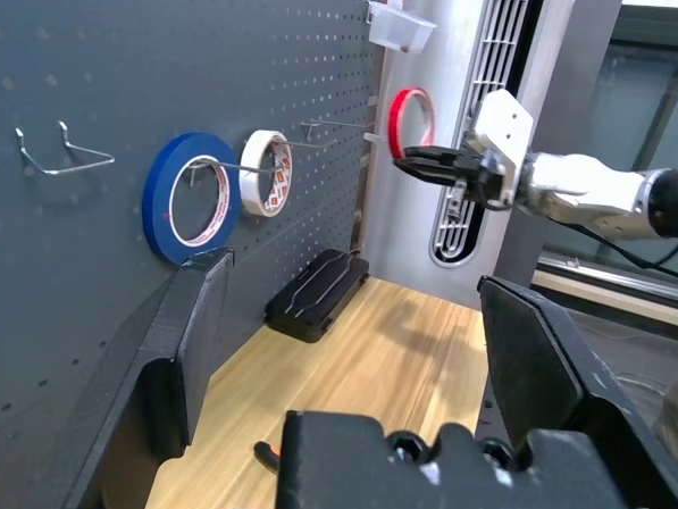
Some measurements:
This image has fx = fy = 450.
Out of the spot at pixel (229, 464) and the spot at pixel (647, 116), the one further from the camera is the spot at pixel (647, 116).
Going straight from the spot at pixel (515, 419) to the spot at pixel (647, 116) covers 1.851 meters.
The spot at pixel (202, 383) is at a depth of 0.099 meters.
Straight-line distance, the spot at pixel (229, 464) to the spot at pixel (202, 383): 0.363 meters.
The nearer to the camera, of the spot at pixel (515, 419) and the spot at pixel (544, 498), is the spot at pixel (544, 498).
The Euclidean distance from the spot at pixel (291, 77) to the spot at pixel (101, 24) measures 0.228 meters.
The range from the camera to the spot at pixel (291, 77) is 0.475 meters.
